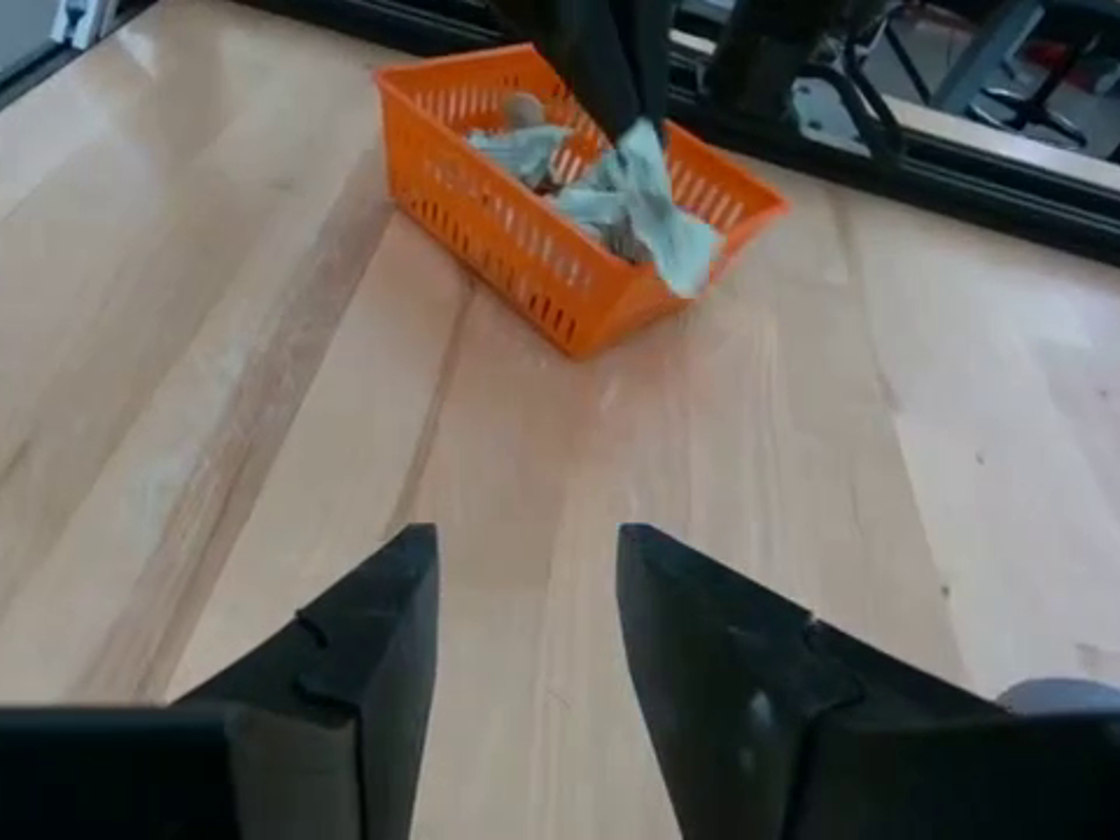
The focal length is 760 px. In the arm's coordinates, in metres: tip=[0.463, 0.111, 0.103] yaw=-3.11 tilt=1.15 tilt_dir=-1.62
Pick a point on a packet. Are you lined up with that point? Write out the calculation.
Packet: pixel (656, 197)
Spot straight below the gripper: (413, 801)
Error right in the picture ≈ 0.050 m
Error up in the picture ≈ 0.139 m
Picture right, in the arm's axes = (cos(yaw), sin(yaw)) = (cos(-3.11), sin(-3.11)) = (-1.000, -0.032)
Picture up, in the arm's axes = (-sin(yaw), cos(yaw)) = (0.032, -1.000)
Move = error right × picture right + error up × picture up = 0.050 × (-1.000, -0.032) + 0.139 × (0.032, -1.000) = (-0.046, -0.141) m
Goal = tip + move = (0.463, 0.111) + (-0.046, -0.141) = (0.417, -0.030) m
Distance to move = √((-0.046)² + (-0.141)²) = 0.148 m
Lined up (within 0.02 m)? 0.148 ≥ 0.02, so no
